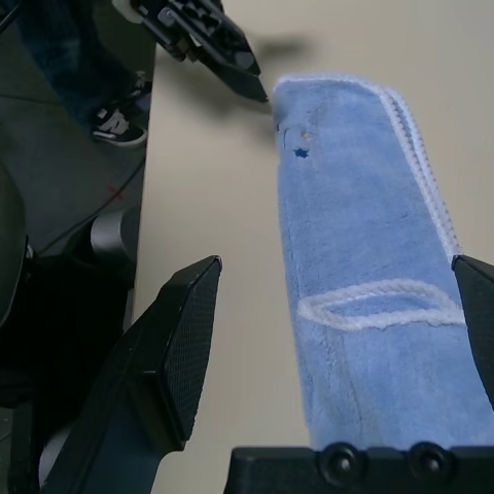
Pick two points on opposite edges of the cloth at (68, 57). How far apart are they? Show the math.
Actual size ≈ 20.8 cm
Edges: (44, 72), (99, 39)
Apparent size = √((99 - 44)² + (72 - 39)²) = 64 px
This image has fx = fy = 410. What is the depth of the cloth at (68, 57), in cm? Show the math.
Distance = focal length · actual size / apparent size = 410 · 20.8 / 64 = 133.2 cm
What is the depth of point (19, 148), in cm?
153.3
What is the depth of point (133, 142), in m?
1.426
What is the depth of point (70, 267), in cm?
44.5
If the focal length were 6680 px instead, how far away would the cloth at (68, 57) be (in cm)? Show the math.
Distance = focal length · actual size / apparent size = 6680 · 20.8 / 64 = 2171.0 cm
